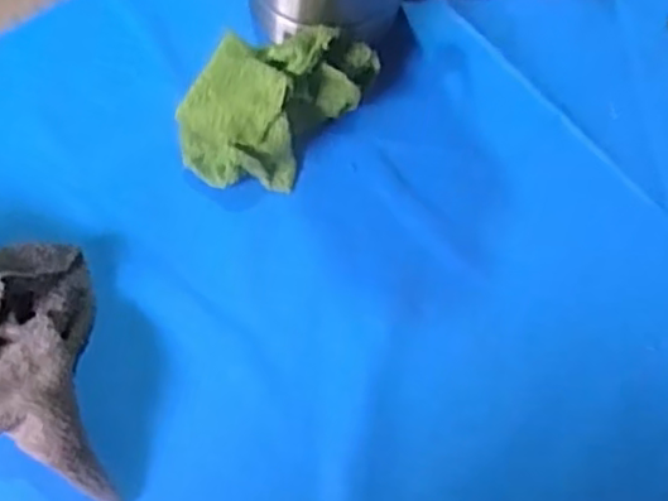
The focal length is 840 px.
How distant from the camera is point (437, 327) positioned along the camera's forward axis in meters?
0.366

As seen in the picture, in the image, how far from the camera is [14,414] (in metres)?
0.311

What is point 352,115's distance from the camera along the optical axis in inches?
16.76

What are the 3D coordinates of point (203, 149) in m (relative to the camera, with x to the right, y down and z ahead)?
(-0.060, -0.046, 0.386)

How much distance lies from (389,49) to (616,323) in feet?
0.589

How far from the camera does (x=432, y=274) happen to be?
0.377 m

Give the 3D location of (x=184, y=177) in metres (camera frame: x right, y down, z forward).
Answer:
(-0.071, -0.035, 0.396)

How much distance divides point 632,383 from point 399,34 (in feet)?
0.692

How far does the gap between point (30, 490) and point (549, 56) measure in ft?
1.076

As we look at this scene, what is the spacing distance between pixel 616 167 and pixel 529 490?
165 mm

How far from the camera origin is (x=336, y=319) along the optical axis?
1.194 feet

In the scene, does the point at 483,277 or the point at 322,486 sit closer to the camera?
the point at 322,486

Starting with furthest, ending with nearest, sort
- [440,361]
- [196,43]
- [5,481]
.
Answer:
[196,43] > [440,361] > [5,481]

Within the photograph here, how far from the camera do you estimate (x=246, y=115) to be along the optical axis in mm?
381

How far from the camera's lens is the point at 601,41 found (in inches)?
18.15

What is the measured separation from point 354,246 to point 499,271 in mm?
65

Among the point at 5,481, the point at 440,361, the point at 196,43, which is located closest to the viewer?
the point at 5,481

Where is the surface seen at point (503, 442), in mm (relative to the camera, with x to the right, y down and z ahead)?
(67, 77, 345)

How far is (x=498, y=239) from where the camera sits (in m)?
0.390

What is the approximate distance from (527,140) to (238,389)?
188 millimetres

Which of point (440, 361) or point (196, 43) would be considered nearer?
point (440, 361)

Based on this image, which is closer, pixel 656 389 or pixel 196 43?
pixel 656 389

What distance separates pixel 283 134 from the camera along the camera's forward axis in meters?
0.390
